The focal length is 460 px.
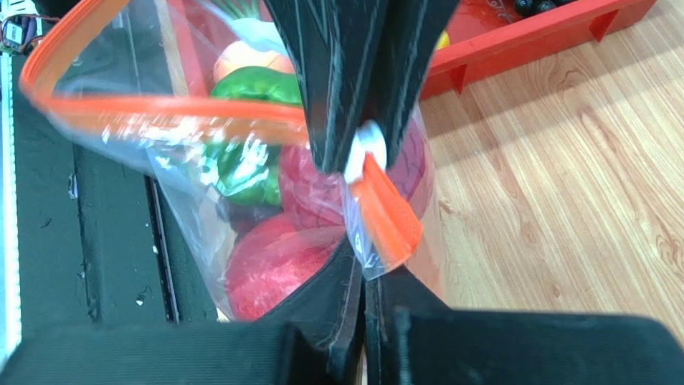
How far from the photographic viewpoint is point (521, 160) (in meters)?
0.398

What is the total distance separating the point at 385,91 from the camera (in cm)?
10.8

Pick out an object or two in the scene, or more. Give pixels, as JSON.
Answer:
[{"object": "zipper", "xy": [181, 117]}, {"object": "zip-top bag", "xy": [181, 191]}]

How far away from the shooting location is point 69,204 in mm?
425

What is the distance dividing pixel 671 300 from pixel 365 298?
0.358m

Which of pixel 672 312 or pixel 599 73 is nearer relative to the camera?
pixel 672 312

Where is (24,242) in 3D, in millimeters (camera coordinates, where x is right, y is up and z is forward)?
(-277, -44, 415)

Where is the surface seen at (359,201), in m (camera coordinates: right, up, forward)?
(0.004, -0.002, 0.111)

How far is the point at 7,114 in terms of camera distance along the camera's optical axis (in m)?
0.470

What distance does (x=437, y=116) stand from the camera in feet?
1.386

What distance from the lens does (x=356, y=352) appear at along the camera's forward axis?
80 millimetres

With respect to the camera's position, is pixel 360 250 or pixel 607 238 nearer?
pixel 360 250

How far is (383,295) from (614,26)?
452 millimetres

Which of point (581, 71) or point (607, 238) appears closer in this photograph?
point (607, 238)

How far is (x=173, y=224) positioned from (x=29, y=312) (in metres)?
0.132

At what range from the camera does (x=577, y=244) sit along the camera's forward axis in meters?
0.366

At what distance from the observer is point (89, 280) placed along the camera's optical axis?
396 mm

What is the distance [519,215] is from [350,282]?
0.315 metres
